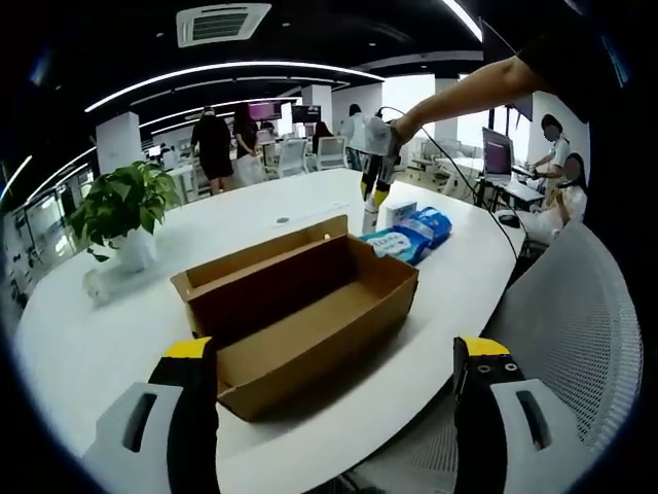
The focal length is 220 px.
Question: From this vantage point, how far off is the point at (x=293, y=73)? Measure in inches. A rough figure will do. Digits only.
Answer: 173

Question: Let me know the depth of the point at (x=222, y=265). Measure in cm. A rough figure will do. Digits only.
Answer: 40

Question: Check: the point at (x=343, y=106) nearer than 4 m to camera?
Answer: No.

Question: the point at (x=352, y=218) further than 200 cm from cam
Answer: No.

